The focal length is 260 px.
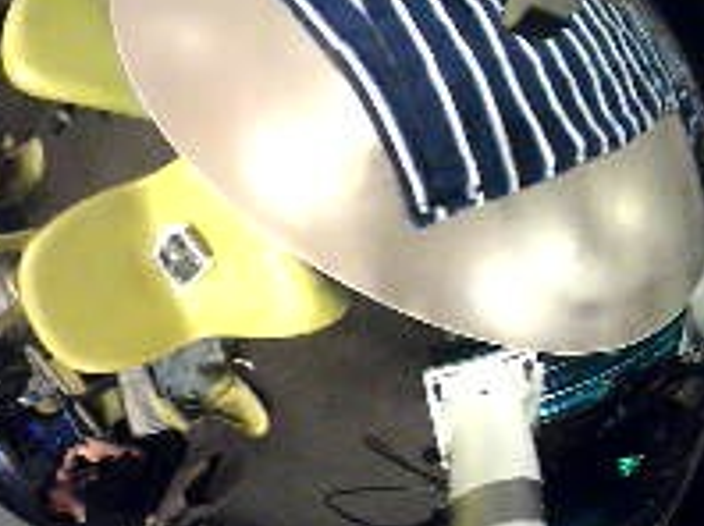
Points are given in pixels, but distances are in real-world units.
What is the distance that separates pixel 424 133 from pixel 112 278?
734 mm

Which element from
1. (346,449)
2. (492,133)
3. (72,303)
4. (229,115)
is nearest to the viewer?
(492,133)

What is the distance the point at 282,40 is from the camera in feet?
0.535

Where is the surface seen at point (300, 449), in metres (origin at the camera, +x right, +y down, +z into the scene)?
(-0.251, 1.181, 1.449)

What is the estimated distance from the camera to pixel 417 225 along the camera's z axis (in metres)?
0.185

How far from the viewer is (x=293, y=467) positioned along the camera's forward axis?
1.535 meters

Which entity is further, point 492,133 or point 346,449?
point 346,449

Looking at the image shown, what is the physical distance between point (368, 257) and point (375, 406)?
1258 mm

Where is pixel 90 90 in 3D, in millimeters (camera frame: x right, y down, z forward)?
(-365, -279, 225)

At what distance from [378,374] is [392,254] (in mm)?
1105

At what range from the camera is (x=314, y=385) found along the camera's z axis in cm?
125.7

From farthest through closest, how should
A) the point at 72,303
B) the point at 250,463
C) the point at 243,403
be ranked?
1. the point at 250,463
2. the point at 243,403
3. the point at 72,303

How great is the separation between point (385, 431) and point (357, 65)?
1520mm

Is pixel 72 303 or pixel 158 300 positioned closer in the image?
pixel 72 303

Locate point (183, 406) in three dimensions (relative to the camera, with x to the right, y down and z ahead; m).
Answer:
(-0.773, 0.722, 1.007)

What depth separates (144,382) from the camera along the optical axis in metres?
0.919

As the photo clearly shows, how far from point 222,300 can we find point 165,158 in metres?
0.926

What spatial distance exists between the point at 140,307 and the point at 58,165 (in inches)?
75.12

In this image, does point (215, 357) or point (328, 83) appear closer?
point (328, 83)

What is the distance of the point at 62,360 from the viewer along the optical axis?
1.120ft

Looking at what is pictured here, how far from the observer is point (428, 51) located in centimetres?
15.3

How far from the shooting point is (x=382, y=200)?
0.637 feet

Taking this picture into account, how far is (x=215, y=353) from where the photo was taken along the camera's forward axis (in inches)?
39.33
